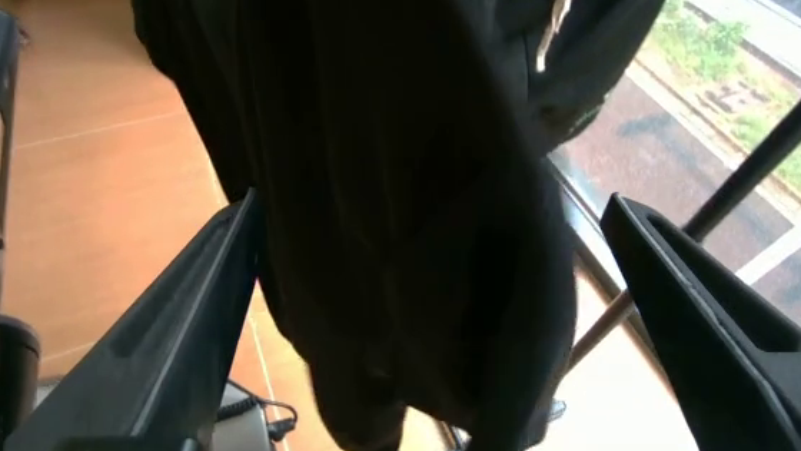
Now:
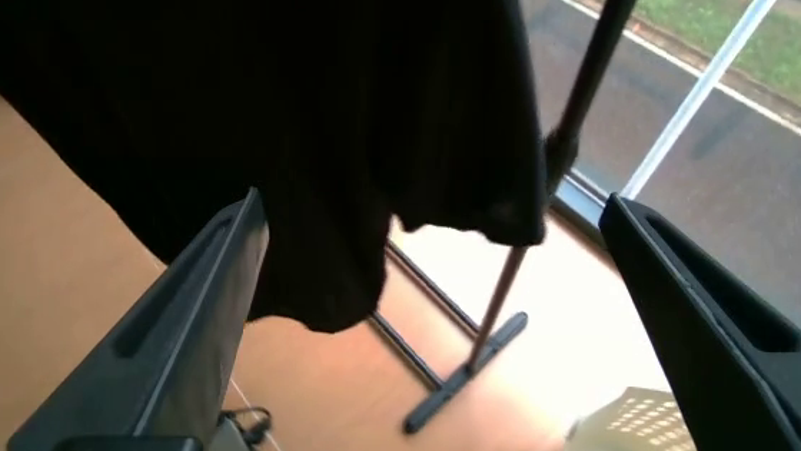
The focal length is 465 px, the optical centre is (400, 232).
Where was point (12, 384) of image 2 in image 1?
[68, 312]
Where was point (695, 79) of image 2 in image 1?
[799, 223]
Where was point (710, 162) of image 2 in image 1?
[794, 309]
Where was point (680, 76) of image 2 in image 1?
[782, 215]
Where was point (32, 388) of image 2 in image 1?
[83, 322]
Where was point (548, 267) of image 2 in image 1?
[594, 364]
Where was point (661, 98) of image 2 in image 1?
[757, 231]
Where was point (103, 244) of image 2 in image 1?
[186, 212]
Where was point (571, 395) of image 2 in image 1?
out of view
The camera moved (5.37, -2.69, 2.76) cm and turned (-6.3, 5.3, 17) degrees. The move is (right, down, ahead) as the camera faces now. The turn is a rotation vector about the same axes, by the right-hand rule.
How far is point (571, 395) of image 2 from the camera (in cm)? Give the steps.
Same point in image 1: out of view, so can't triangulate
Estimated depth ≈ 104.1 cm
